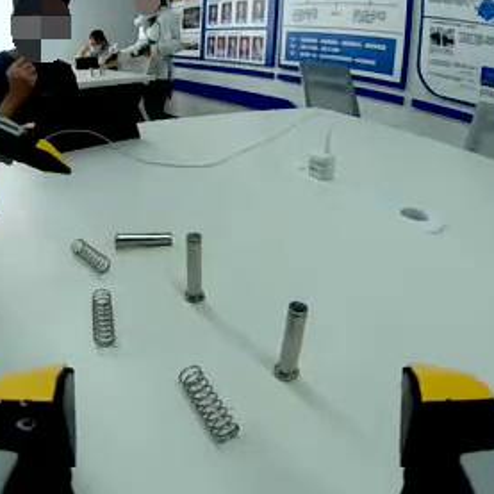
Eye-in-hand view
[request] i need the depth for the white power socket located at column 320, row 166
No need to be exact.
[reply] 56 cm
